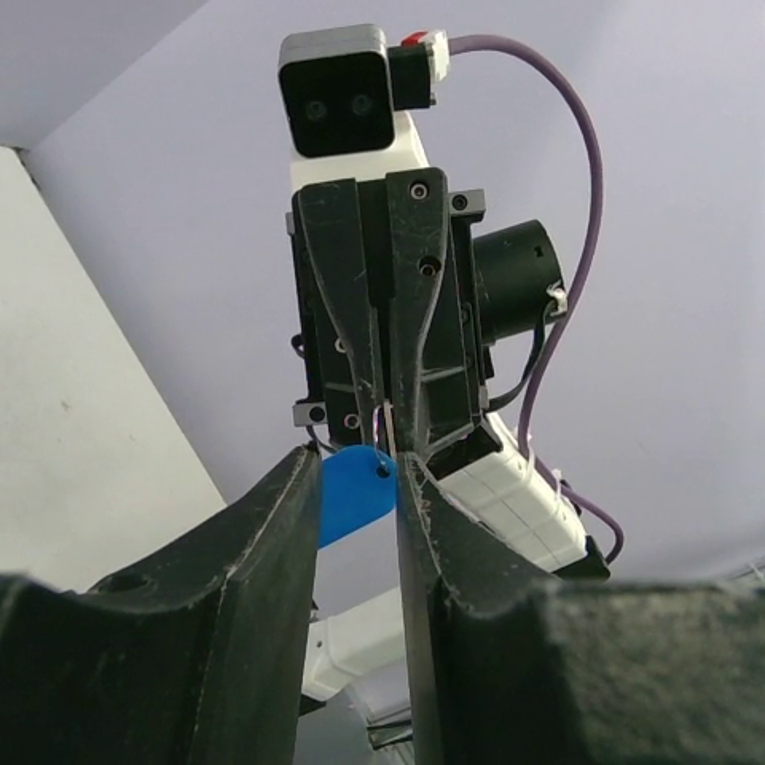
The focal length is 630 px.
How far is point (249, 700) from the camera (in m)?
0.073
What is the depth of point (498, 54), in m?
0.801
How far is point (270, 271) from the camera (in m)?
0.904
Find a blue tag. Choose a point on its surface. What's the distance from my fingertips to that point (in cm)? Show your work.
Where the fingertips would meet: pixel (354, 461), depth ≈ 14.9 cm
Blue tag: pixel (359, 477), depth ≈ 16.9 cm
Ahead = object depth − fingertip depth = 16.9 − 14.9 = 2.0 cm
Right of the fingertips ≈ 0.1 cm
Down from the fingertips ≈ 0.6 cm
Total distance = √(ahead² + right² + down²) = √(2.0² + 0.1² + 0.6²) = 2.1 cm
